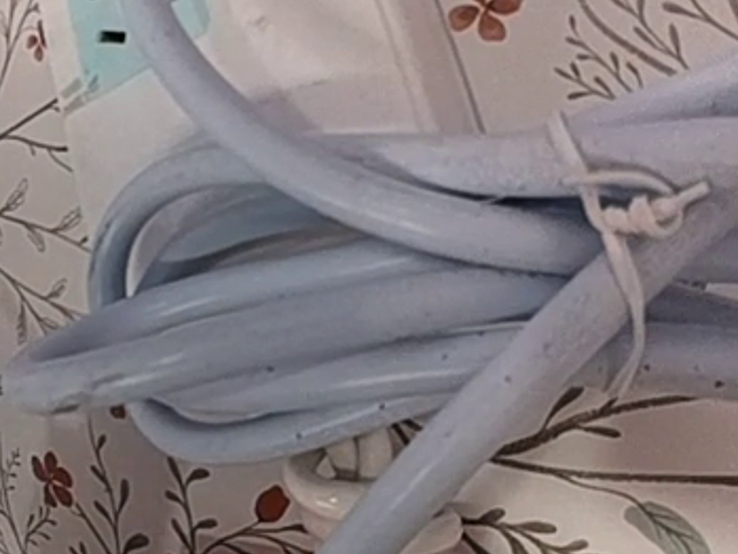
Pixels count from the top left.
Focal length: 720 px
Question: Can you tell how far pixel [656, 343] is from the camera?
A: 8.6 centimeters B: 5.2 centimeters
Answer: A

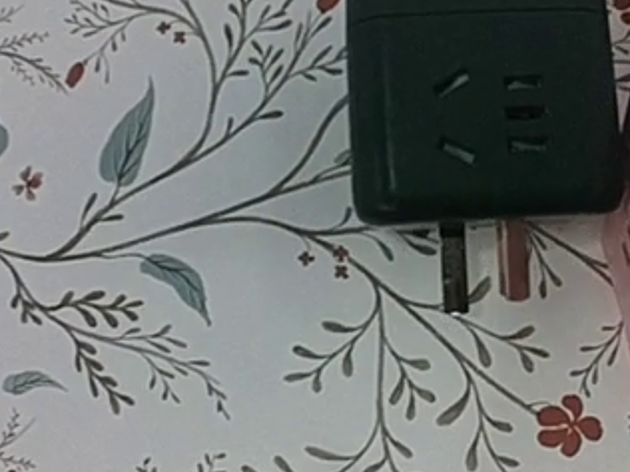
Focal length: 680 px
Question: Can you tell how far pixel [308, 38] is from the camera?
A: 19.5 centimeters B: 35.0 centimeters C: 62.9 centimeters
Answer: A

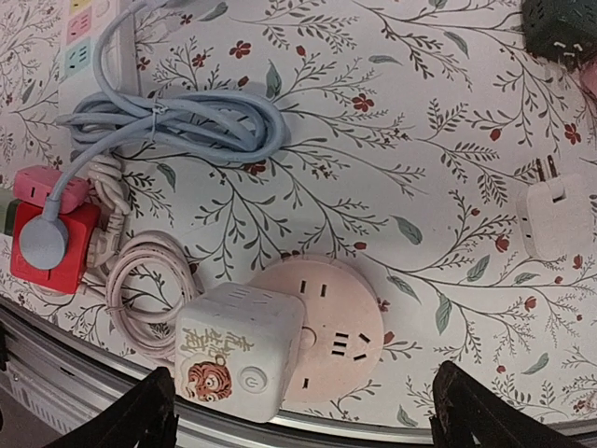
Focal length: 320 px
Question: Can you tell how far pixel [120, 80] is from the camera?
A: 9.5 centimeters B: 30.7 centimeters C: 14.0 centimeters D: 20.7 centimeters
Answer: D

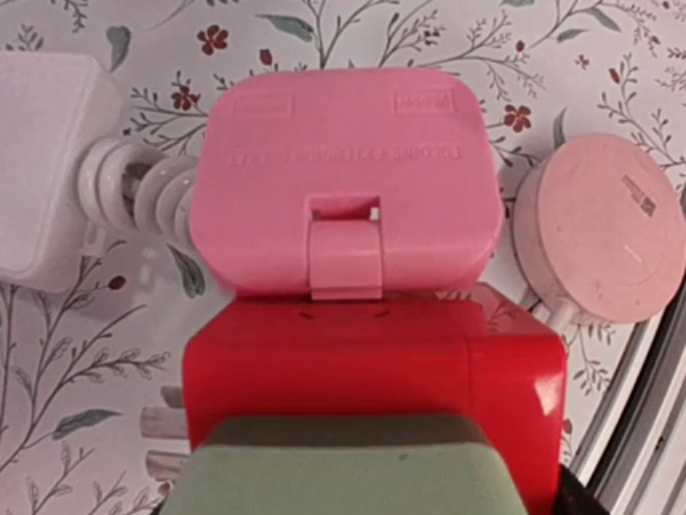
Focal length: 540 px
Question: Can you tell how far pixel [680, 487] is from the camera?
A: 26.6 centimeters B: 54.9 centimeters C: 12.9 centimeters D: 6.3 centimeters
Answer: A

